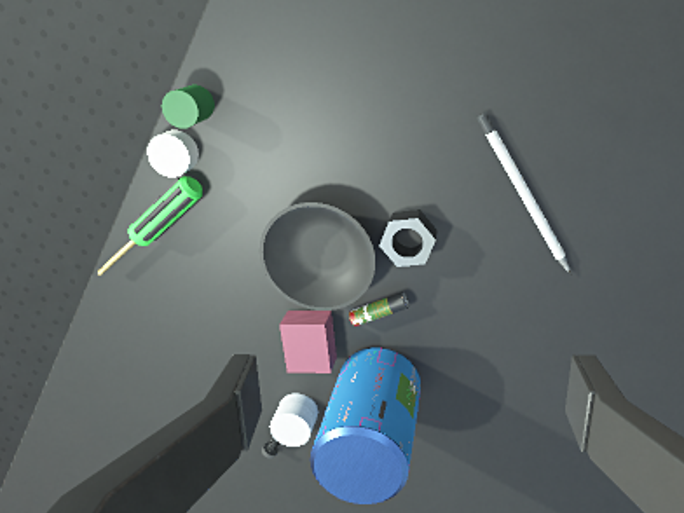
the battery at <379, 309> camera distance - 47.9 cm
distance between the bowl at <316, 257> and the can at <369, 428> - 14.5 cm
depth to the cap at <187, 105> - 42.7 cm
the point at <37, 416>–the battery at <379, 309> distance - 39.4 cm
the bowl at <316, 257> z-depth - 48.3 cm
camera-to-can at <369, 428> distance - 41.5 cm
